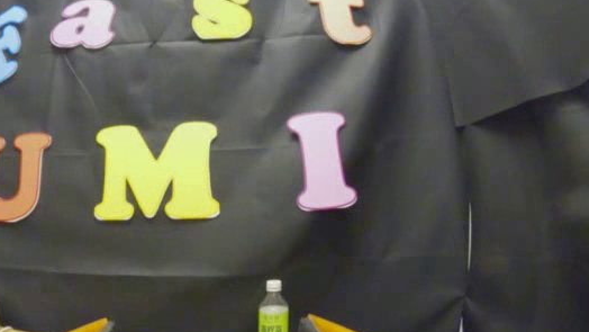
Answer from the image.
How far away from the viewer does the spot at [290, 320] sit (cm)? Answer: 91.3 cm.
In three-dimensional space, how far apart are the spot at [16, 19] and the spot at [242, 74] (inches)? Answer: 33.8 in.
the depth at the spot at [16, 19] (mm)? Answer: 887 mm.
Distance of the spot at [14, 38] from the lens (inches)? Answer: 34.6 in.
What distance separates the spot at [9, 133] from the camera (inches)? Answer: 33.1 in.
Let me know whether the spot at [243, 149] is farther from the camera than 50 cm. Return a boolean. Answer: True
